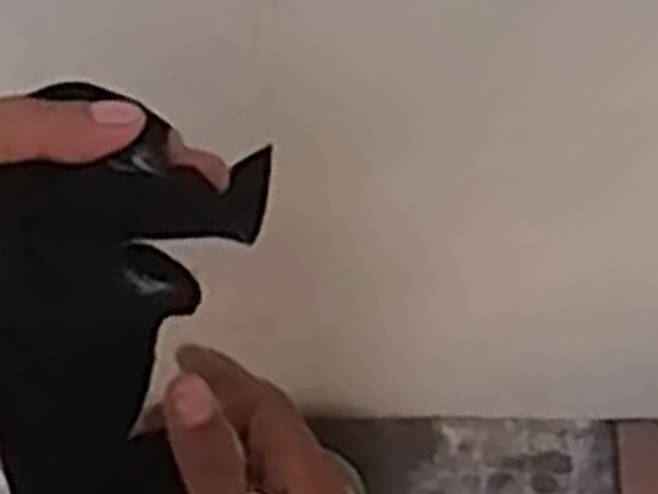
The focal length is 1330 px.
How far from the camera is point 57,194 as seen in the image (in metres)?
0.431

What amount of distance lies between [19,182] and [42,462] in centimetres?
11.3

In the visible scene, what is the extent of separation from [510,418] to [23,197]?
1343 mm

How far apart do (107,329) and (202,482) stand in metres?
0.068

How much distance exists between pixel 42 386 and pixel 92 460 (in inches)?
1.44

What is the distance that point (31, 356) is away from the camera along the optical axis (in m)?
0.460

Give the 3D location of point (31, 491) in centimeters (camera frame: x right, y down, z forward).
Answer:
(-10.9, 9.0, 48.5)

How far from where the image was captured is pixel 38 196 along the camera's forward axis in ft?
1.406

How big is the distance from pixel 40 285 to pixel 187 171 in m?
0.063

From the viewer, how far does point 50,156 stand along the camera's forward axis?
16.00 inches

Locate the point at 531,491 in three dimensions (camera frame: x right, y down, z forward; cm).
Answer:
(25.6, 30.9, 167.2)

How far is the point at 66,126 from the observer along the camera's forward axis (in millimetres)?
406

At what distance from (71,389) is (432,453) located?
48.60 inches

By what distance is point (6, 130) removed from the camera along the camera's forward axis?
40.0cm

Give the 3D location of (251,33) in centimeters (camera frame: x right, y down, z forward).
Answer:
(-4.4, -12.1, 75.9)

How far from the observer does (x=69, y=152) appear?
409mm

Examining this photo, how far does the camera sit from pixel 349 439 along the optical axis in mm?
1617

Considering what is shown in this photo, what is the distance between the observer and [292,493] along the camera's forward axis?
1.508ft
